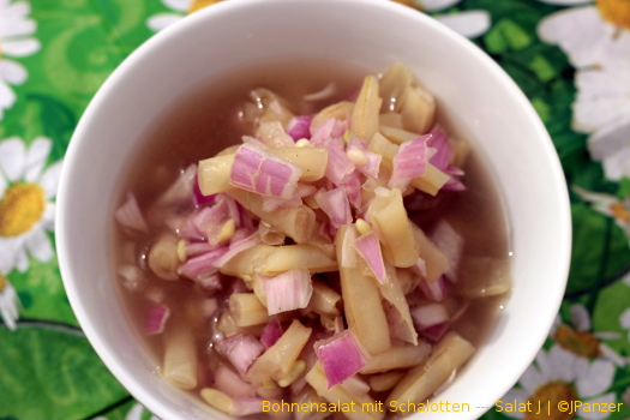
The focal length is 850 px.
Q: Roughly how far is the diced red onion at (264, 173) from point (279, 156) in the actual scene (cm)?
A: 0.6 cm.
Q: How far does point (78, 148) sit from point (471, 203) (cm)?
A: 10.1 cm.
Q: I need to know if point (279, 156) is closer than 37 cm to the camera.
A: Yep.
Q: How much distance separates the camera from the diced red onion at (264, 173) (cm)?
A: 19.0 cm.
Q: Can you tell if point (136, 83) is more than 30 cm away from the camera?
A: Nope.
Q: Which is farther from the spot the photo was taken from, point (78, 148) or point (471, 203)?
A: Point (471, 203).
